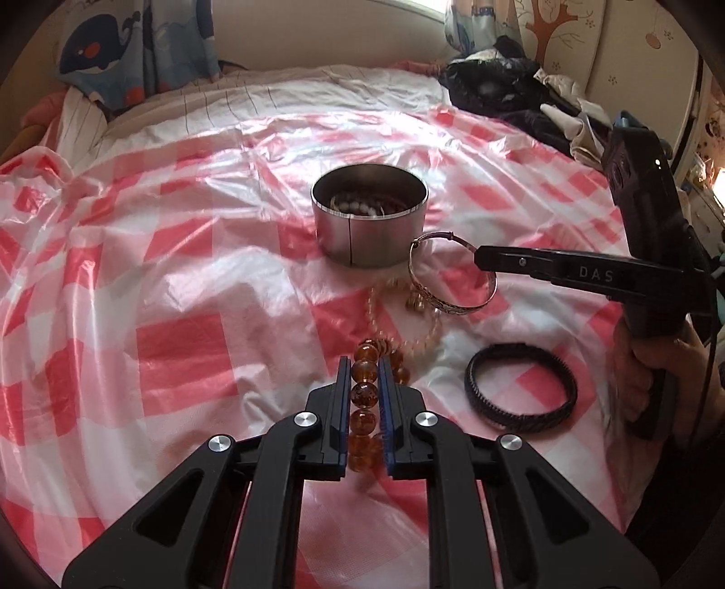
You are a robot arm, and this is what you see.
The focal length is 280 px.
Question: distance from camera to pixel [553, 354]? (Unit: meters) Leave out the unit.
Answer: 0.162

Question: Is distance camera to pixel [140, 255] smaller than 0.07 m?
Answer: Nope.

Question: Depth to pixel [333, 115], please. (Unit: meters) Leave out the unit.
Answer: 0.465

